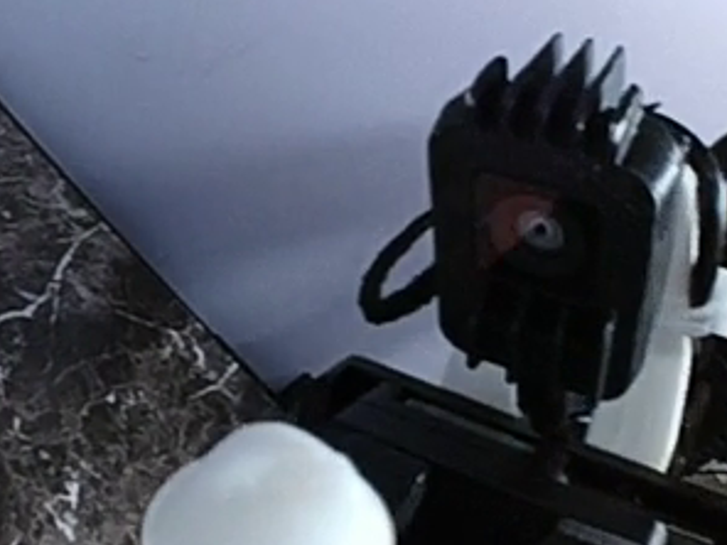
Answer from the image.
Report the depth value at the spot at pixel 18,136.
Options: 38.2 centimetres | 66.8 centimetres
66.8 centimetres
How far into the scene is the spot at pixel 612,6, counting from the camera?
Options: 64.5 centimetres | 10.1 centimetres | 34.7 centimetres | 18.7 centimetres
64.5 centimetres
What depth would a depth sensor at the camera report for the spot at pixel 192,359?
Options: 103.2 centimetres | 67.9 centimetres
67.9 centimetres
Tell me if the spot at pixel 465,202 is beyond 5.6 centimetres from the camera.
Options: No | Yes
Yes
